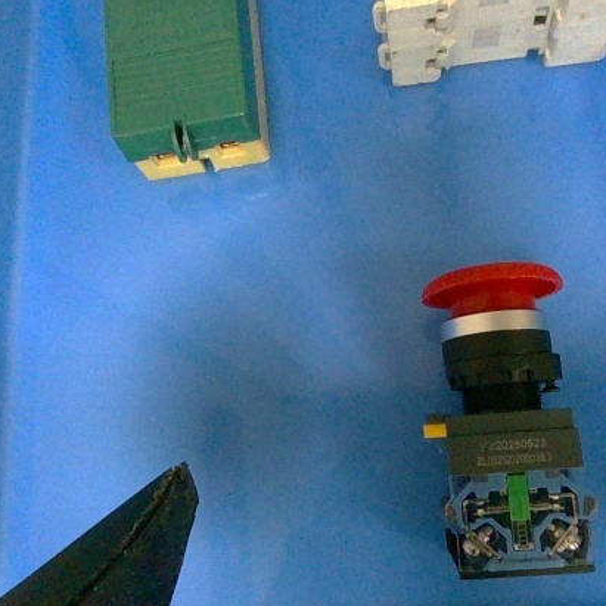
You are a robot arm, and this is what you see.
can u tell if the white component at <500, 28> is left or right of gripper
Looks like right.

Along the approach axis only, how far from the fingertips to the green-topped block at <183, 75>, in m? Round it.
0.12 metres along the approach axis.

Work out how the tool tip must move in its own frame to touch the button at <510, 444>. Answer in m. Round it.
It's 0.03 metres right, 0.02 metres down and 0.04 metres forward.

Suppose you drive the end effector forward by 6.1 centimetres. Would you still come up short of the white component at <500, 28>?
yes

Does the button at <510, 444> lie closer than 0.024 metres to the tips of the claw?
no

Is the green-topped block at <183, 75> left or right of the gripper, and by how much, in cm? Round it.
It's 7 centimetres left.

